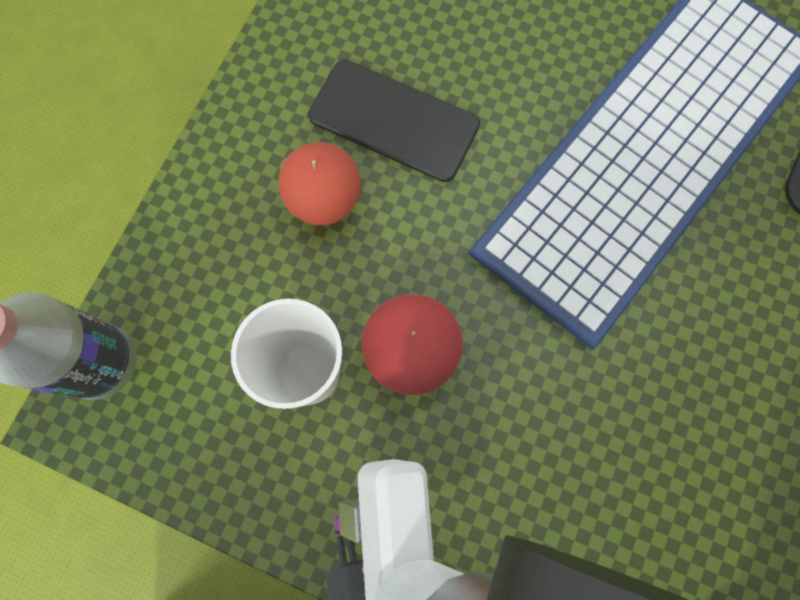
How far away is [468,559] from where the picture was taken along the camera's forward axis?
1.605 ft

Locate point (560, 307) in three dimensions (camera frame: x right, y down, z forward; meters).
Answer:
(0.131, 0.006, 0.522)

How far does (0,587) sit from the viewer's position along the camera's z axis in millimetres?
1235

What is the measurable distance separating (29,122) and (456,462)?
4.666ft

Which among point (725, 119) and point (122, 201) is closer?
point (725, 119)

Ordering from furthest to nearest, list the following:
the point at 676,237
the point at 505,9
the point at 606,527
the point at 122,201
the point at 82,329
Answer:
the point at 122,201, the point at 505,9, the point at 676,237, the point at 606,527, the point at 82,329

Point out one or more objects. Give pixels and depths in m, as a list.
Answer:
- phone (394, 120): 0.568 m
- keyboard (641, 163): 0.549 m

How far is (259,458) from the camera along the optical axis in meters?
0.506

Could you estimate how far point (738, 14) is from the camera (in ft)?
1.920

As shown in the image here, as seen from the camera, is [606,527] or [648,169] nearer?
[606,527]

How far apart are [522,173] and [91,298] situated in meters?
0.385

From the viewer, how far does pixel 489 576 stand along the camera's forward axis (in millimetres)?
261

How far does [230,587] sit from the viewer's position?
4.060 ft

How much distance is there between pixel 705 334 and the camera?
1.744 feet

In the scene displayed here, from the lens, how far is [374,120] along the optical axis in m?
0.568

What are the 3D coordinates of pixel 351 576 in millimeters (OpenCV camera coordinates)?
(-29, 163, 377)

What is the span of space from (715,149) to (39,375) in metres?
0.555

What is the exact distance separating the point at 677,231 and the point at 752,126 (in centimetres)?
12.4
